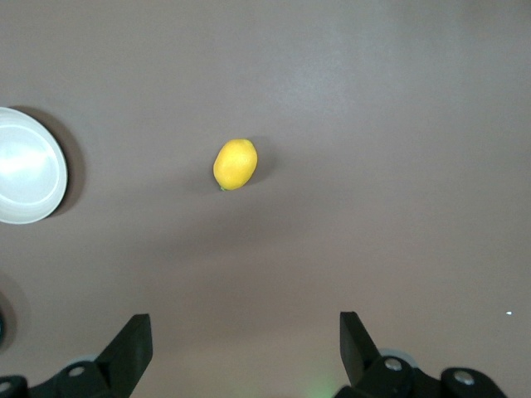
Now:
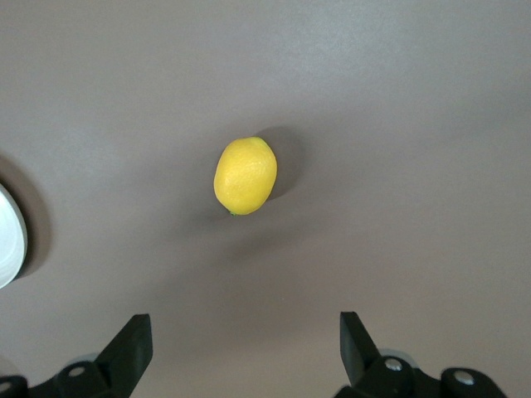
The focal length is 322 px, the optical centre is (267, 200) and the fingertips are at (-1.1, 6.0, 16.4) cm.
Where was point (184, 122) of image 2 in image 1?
[199, 122]
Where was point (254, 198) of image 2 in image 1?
[239, 178]
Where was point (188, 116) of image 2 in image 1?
[203, 118]
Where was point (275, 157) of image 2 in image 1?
[256, 154]
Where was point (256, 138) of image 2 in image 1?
[247, 140]
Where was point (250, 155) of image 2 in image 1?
[242, 149]
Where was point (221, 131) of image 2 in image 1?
[223, 132]
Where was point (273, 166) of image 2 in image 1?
[255, 159]
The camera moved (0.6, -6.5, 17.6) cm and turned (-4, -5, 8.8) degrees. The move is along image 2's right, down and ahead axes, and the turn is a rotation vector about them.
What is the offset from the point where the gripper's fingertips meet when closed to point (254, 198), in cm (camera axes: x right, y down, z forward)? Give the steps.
Match in image 1: (239, 178)
Lens distortion: small
With the camera's turn undone = (239, 178) rotated by (4, 5, -8.8) degrees = (262, 158)
Shift in y = 158 - 198 = -40 px
Pixels from centre = 158 - 200 = -42 px
Depth = (focal length * move down - pixels from centre * move ahead) / shift = (322 * (-6.5) - (-42) * 17.6) / (-40) = (-2093 - (-739.2)) / (-40) = -1353.8 / (-40) = 33.8 cm
Right of the camera = (x - centre x) * depth / focal length = (254 - 267) * 33.8 / 322 = -1.4 cm
Down from the camera = (y - centre y) * depth / focal length = (198 - 200) * 33.8 / 322 = -0.2 cm
From the fingertips = (right, down, depth) - fingertips = (-1.4, -0.2, 33.8) - (-1.1, 6.0, 16.4) = (-0.3, -6.2, 17.4) cm
Between the fingers? no
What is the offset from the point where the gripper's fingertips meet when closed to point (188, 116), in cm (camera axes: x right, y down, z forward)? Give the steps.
Match in image 1: (203, 118)
Lens distortion: small
With the camera's turn undone = (203, 118) rotated by (4, 5, -8.8) degrees = (217, 104)
Shift in x = 217 - 188 = 29 px
Pixels from centre = 217 - 267 = -50 px
Depth = (focal length * move right - pixels from centre * move ahead) / shift = (322 * 0.6 - (-50) * 17.6) / 29 = (193.2 - (-880)) / 29 = 1073.2 / 29 = 37.0 cm
Right of the camera = (x - centre x) * depth / focal length = (188 - 267) * 37.0 / 322 = -9.1 cm
Down from the camera = (y - centre y) * depth / focal length = (116 - 200) * 37.0 / 322 = -9.7 cm
From the fingertips = (right, down, depth) - fingertips = (-9.1, -9.7, 37.0) - (-1.1, 6.0, 16.4) = (-8.0, -15.7, 20.6) cm
Between the fingers? no
